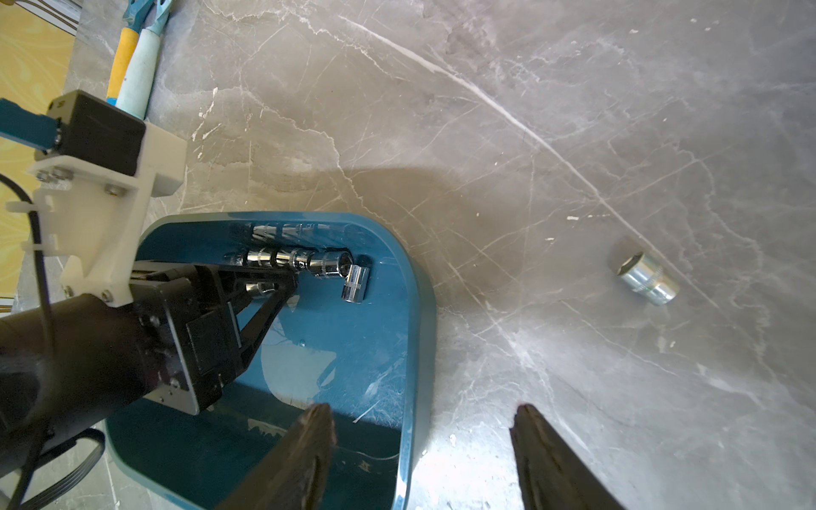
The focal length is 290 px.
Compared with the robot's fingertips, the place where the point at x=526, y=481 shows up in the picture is lower.
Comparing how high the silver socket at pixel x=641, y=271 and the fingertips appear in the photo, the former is higher.
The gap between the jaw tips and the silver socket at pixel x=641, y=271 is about 5.3 in.
